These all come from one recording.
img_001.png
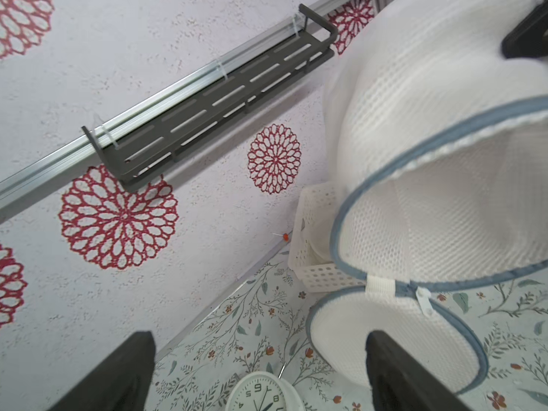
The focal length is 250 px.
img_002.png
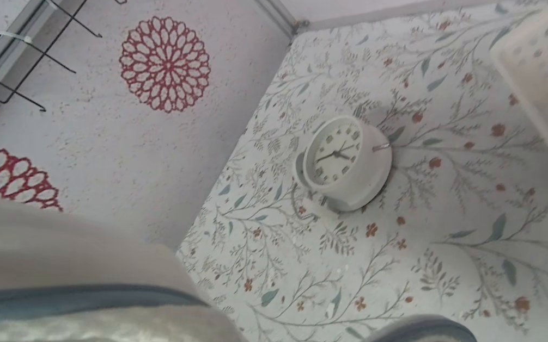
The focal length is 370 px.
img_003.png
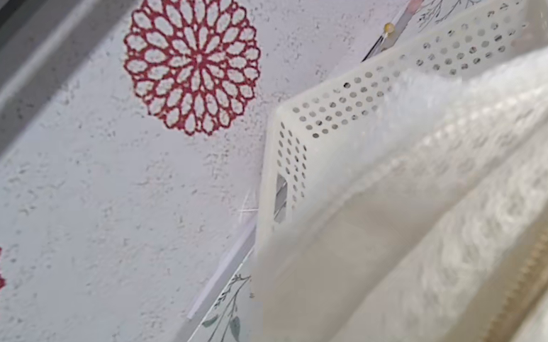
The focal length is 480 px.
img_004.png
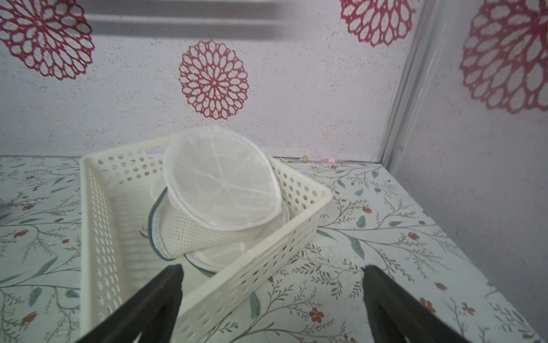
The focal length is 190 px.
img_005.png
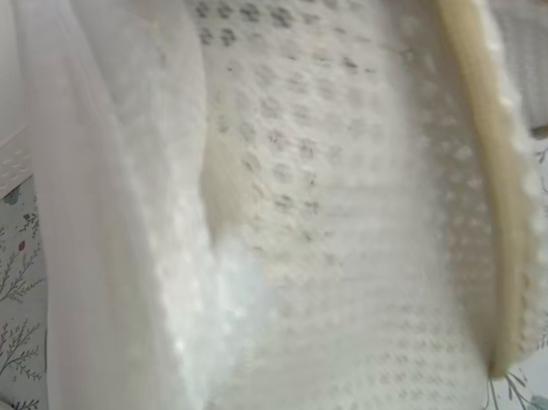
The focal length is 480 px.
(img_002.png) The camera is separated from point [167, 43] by 0.743 meters.
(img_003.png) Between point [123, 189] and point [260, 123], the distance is 0.182 meters.
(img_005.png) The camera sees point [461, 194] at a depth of 0.098 meters.
